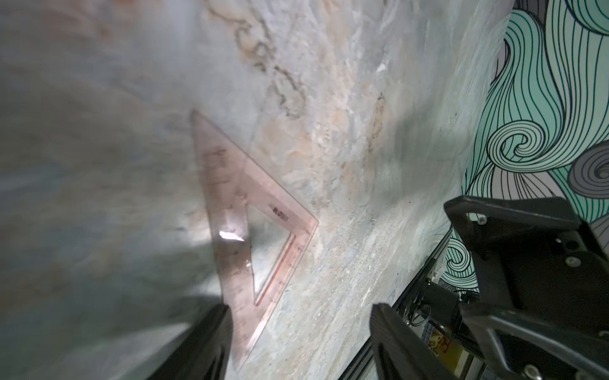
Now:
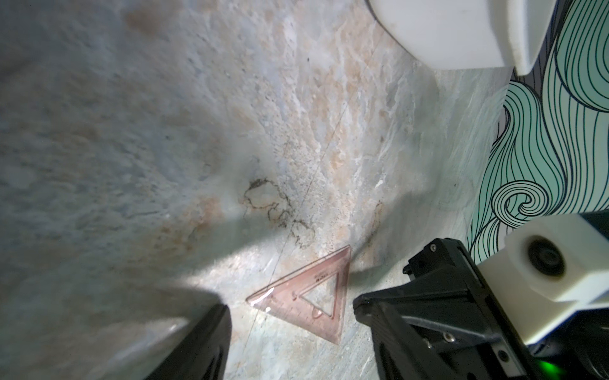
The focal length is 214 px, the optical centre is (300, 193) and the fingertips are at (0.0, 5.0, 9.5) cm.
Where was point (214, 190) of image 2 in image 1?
out of view
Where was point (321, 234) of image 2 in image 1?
[314, 108]
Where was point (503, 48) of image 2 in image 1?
out of view
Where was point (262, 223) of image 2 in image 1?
[228, 47]
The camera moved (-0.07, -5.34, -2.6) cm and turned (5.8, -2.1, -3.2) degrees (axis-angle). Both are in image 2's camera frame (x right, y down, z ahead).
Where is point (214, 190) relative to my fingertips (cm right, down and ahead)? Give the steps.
Match in image 1: out of view, so can't triangulate
Depth ≈ 8.4 cm
Right of the camera = (x - centre x) × depth / focal length = (214 - 300) × 8.4 / 214 = -3.4 cm
Down from the camera = (y - centre y) × depth / focal length = (190 - 193) × 8.4 / 214 = -0.1 cm
From the fingertips = (right, down, depth) - fingertips = (-3.4, -0.1, 8.4) - (0.0, 5.0, 9.5) = (-3.4, -5.1, -1.1) cm
Between the fingers? no
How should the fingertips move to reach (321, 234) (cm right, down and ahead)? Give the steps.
Match in image 1: (314, 108)
Lens distortion: small
Without the rotation = (314, 108) rotated by (-5.8, 2.1, 3.2) degrees = (325, 133)
Parallax in y = 133 - 234 = -101 px
Pixels from centre = 133 - 193 = -60 px
Depth = (focal length × move down - pixels from centre × move ahead) / parallax = (214 × (-5.34) - (-60) × (-2.6)) / (-101) = (-1142.76 - 156) / (-101) = -1298.76 / (-101) = 12.9 cm
Right of the camera ≈ 1.3 cm
Down from the camera ≈ 2.3 cm
From the fingertips = (right, down, depth) - fingertips = (1.3, 2.3, 12.9) - (0.0, 5.0, 9.5) = (1.3, -2.7, 3.4) cm
Between the fingers? no
